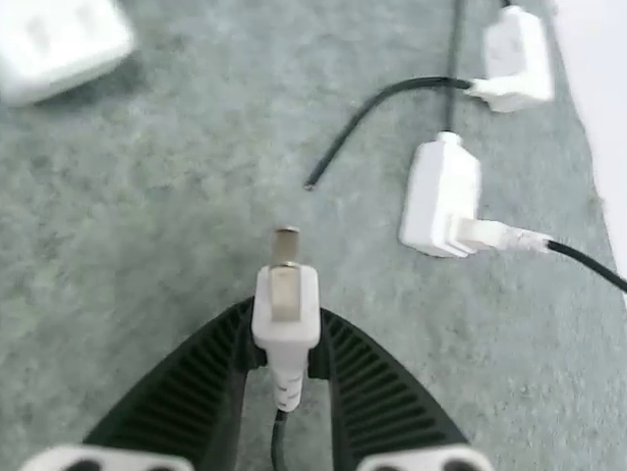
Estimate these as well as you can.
* **Euclidean the spot at pixel <167, 122>–the two-prong plug @ <287, 304>:** 7cm
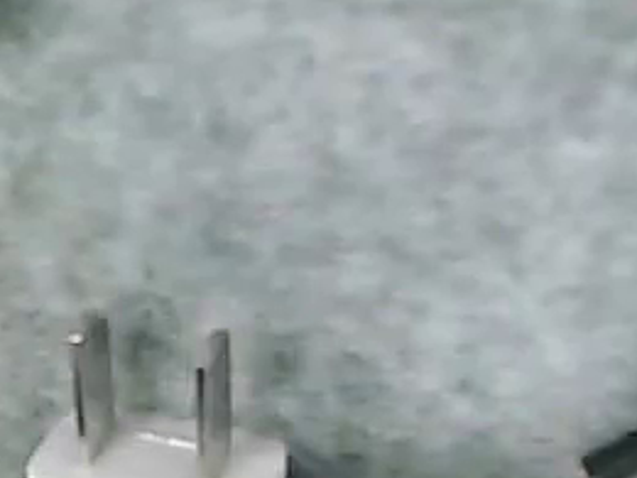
* **Euclidean the spot at pixel <106, 204>–the spot at pixel <15, 349>:** 2cm
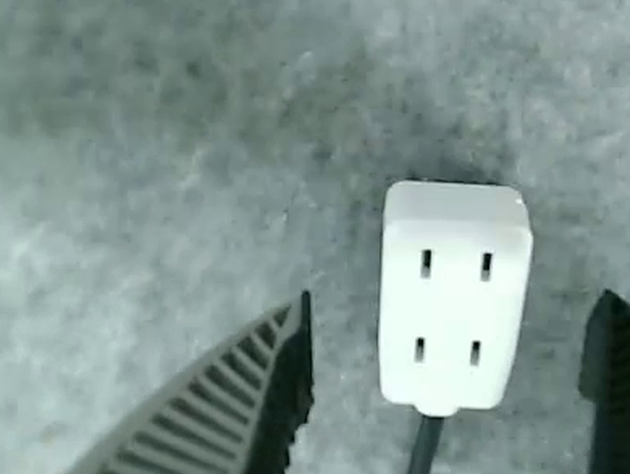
* **Euclidean the white socket block @ <454, 293>–the spot at pixel <609, 258>:** 4cm
